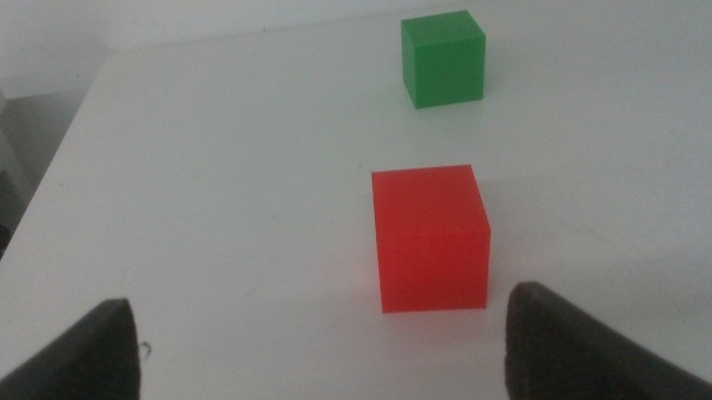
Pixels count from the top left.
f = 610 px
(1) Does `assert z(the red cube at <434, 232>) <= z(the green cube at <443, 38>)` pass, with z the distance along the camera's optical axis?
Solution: Yes
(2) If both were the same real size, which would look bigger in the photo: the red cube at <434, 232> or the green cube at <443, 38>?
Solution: The red cube
